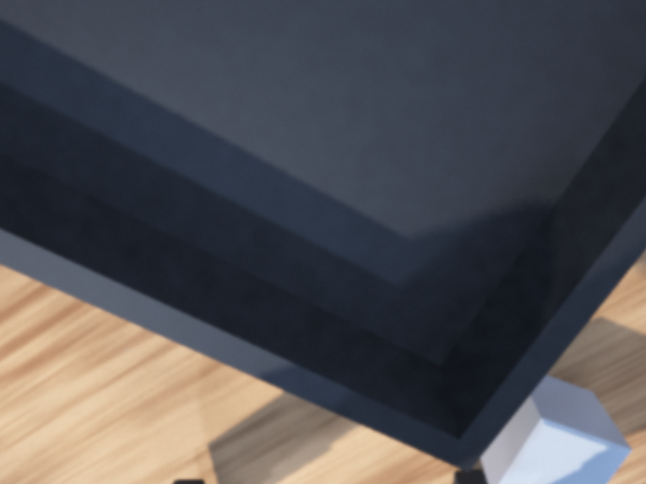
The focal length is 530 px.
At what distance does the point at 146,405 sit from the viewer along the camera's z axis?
0.525ft

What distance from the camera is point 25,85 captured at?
0.421 feet

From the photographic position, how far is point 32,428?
165 millimetres

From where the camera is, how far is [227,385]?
0.512ft

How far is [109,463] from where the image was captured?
168 millimetres

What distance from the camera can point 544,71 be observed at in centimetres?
11.9

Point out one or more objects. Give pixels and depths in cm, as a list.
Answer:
- cube (555, 451): 12.6 cm
